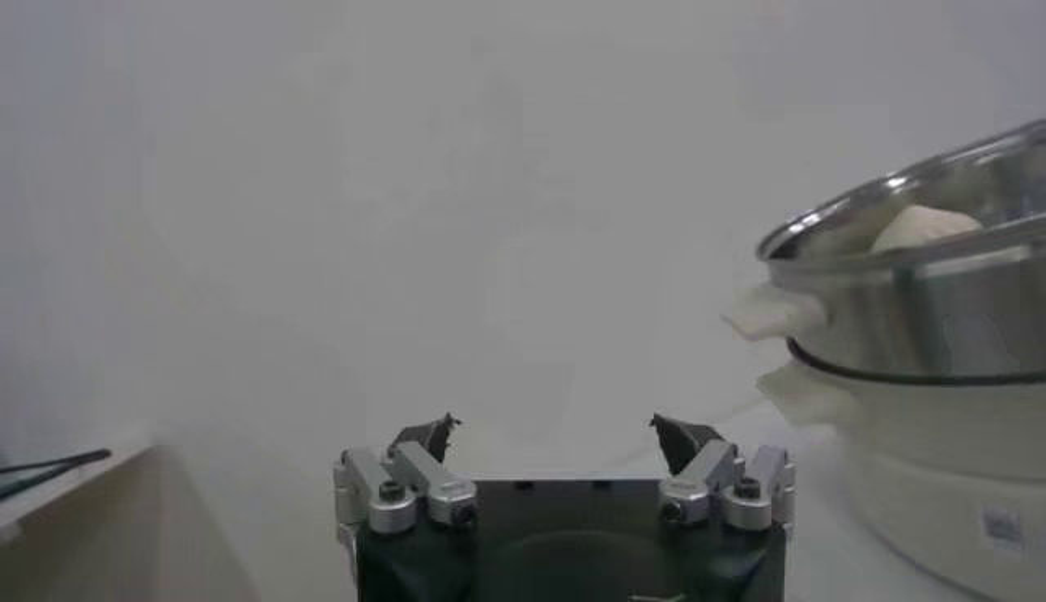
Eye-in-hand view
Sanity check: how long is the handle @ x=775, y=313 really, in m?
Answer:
0.060 metres
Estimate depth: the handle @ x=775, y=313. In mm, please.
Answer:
319 millimetres
